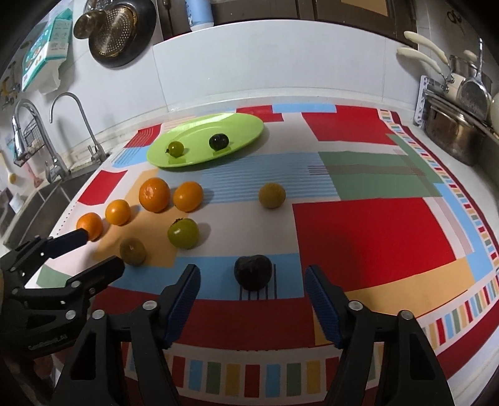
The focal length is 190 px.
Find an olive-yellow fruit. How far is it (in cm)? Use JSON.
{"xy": [273, 193], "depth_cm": 18.2}
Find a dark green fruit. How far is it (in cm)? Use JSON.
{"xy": [219, 141], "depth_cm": 27.1}
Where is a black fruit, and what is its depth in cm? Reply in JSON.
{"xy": [252, 271], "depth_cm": 12.6}
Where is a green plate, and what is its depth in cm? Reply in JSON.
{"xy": [243, 129], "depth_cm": 32.9}
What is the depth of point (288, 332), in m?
0.11
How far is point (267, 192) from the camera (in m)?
0.18
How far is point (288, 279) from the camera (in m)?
0.14
